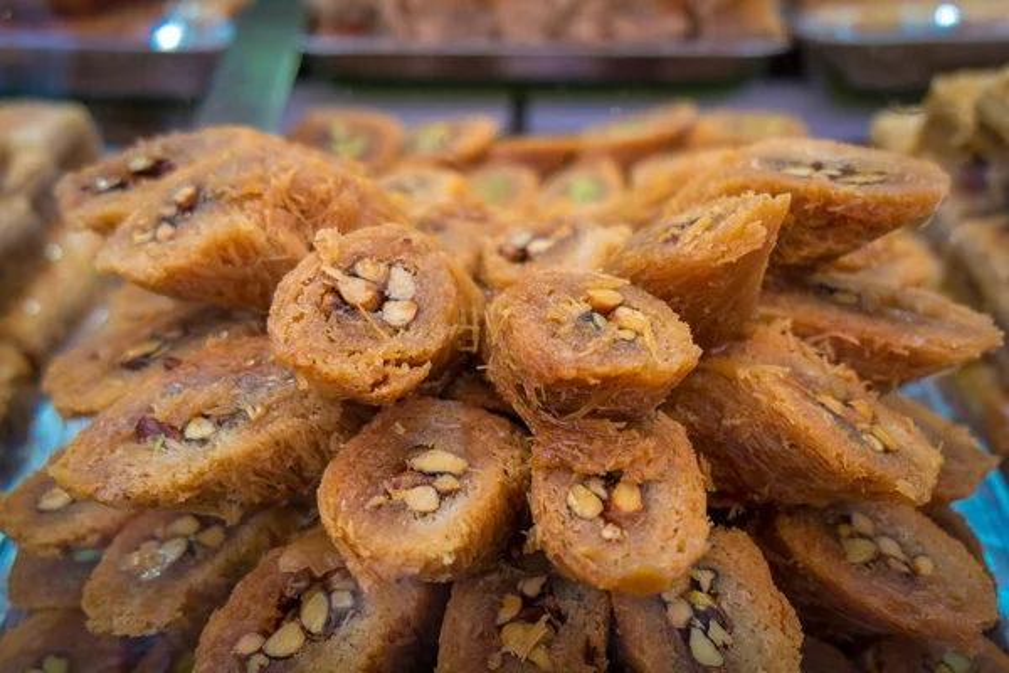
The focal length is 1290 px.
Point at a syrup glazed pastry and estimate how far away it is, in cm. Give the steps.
Location: (209, 438)
Endpoints: (51, 468), (353, 411)
Span in the image = sqrt((353 - 51)^2 + (468 - 411)^2) = 307 px
Physical span ≈ 5.3 cm
Distance = focal length * physical span / span in the image = 1290 * 5.3 / 307 = 22.3 cm
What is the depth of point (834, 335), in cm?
24.1
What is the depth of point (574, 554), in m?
0.194
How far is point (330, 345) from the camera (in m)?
0.207
